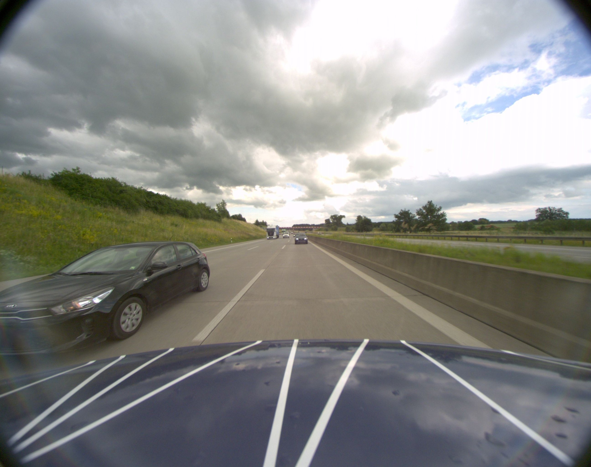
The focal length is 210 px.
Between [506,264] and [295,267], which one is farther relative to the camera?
[295,267]

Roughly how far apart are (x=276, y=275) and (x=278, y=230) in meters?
58.1

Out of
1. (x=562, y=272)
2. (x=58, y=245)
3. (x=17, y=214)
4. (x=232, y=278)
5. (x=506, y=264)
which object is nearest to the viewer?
(x=562, y=272)

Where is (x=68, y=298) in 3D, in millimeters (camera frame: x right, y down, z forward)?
(-3385, 931, 3081)

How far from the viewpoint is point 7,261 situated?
1140 centimetres

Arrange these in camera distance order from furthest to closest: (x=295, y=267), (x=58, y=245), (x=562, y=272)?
(x=58, y=245), (x=295, y=267), (x=562, y=272)

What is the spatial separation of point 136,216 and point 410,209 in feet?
222

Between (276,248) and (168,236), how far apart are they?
53.3ft

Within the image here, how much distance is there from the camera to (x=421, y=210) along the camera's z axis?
2170 inches

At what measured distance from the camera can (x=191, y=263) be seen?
5.27m

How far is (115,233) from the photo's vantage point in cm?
2152

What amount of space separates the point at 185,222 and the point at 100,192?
15.0m

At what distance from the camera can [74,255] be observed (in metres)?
15.0

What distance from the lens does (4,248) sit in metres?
12.0

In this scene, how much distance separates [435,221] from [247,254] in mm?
51659

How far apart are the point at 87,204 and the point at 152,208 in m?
13.0

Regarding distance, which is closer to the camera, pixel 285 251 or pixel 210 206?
pixel 285 251

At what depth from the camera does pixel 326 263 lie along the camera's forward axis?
10783mm

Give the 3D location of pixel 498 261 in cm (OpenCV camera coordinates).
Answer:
(472, 60, 484)

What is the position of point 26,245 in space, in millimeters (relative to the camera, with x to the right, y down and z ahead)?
(-17505, 631, 13452)

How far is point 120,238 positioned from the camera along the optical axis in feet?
69.4

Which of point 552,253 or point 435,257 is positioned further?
point 552,253

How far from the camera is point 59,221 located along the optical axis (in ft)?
58.4
